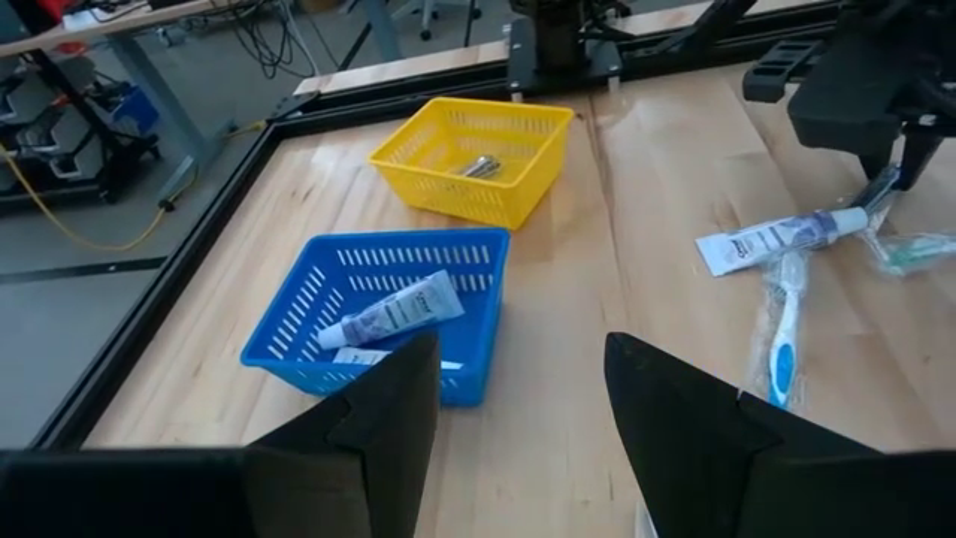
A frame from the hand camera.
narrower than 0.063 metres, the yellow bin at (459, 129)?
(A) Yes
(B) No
(B) No
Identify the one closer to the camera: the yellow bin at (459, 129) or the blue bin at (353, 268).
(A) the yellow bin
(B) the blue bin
(B) the blue bin
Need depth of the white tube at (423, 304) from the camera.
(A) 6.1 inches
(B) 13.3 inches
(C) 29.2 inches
(B) 13.3 inches
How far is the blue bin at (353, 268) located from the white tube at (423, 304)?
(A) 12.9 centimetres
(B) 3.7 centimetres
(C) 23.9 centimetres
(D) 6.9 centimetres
(D) 6.9 centimetres
